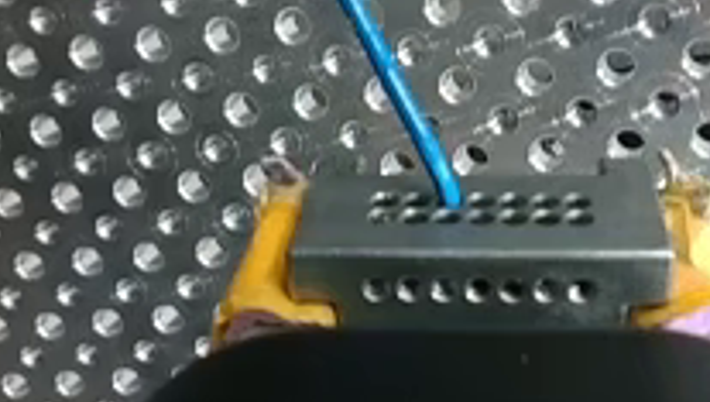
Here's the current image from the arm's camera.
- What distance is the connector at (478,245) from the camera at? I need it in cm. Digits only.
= 10.8
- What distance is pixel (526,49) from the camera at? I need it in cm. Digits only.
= 24.7
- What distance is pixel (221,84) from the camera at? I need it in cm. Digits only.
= 27.9
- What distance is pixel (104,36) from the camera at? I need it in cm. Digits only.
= 28.5
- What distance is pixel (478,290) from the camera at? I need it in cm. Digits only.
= 11.0
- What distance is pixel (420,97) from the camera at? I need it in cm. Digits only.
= 26.0
